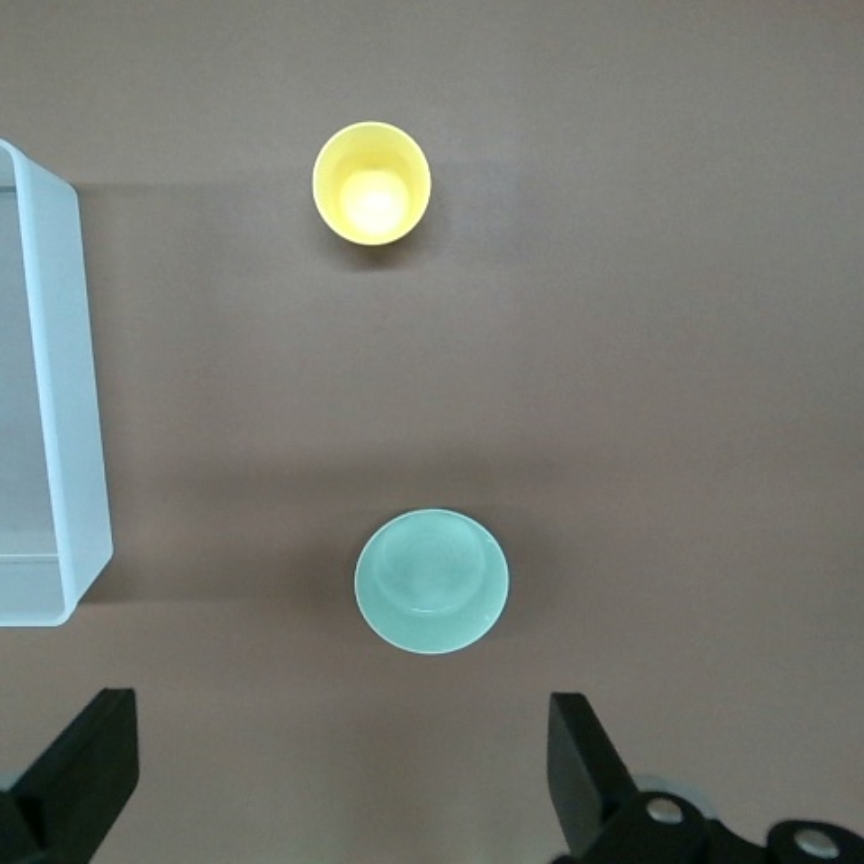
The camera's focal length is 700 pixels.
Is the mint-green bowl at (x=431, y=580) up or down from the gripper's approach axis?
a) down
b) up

a

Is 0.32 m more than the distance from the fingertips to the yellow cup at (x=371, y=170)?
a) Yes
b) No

b

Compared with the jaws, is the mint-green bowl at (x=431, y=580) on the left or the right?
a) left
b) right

b

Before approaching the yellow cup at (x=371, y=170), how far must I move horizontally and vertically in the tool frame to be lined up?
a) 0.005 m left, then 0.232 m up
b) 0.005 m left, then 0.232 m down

a

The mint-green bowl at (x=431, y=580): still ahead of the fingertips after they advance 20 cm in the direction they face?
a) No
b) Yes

b

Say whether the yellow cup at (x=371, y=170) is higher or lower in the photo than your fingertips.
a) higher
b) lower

a

